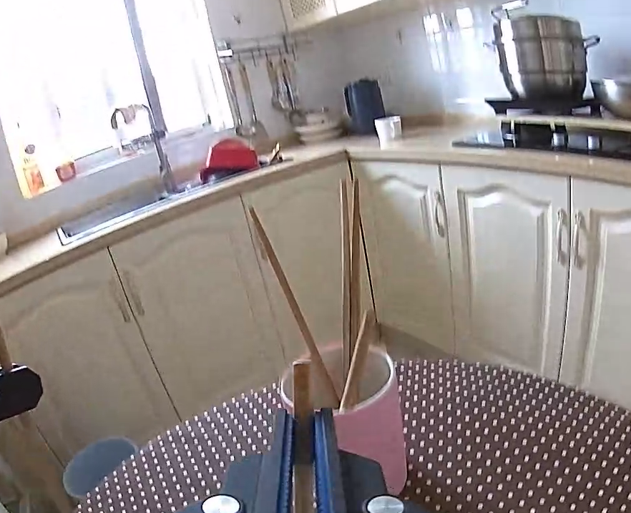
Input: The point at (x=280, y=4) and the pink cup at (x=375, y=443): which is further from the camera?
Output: The point at (x=280, y=4), I'd say.
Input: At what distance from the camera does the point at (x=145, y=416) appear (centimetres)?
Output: 121.0 cm from the camera.
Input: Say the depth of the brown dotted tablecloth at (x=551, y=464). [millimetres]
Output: It's about 279 mm away.
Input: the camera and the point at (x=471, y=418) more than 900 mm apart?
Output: Nope
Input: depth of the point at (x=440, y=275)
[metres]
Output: About 1.347 m.
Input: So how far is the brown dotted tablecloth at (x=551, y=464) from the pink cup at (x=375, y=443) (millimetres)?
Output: 151 mm or so.
